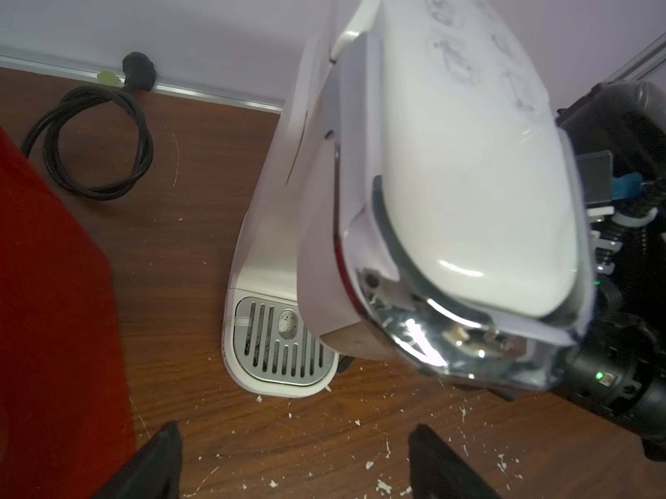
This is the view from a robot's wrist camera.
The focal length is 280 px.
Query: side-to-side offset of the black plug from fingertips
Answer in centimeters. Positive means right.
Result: -18.6
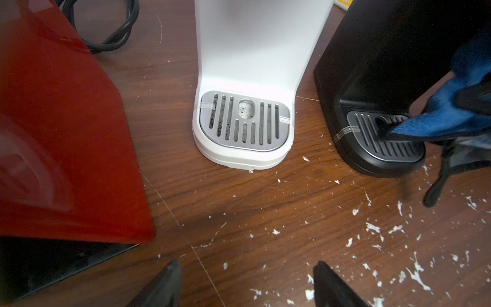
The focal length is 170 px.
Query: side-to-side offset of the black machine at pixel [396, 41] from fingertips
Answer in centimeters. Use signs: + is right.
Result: 14.8
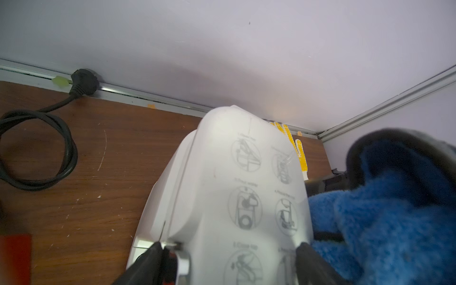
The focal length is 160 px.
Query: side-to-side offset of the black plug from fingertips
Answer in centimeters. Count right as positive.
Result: -25.4
